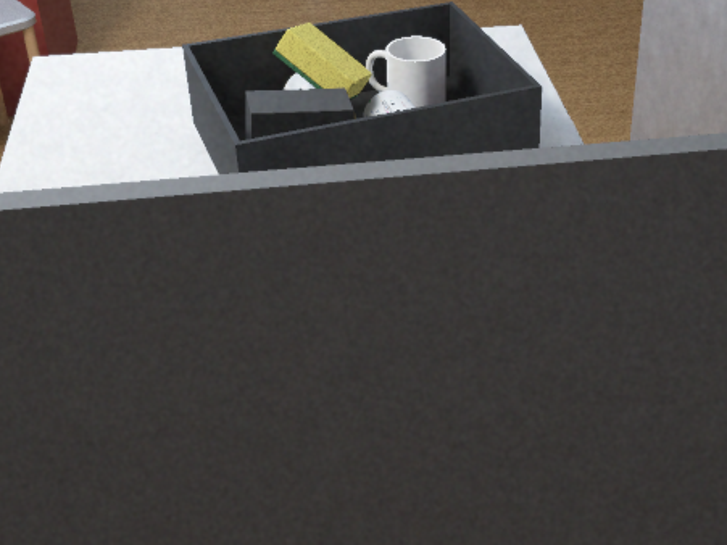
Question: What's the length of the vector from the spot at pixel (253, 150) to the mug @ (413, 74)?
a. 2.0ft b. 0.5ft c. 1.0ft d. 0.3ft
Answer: c. 1.0ft

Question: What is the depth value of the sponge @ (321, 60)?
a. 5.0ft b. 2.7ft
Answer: a. 5.0ft

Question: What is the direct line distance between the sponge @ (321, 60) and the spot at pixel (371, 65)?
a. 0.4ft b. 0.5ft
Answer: b. 0.5ft

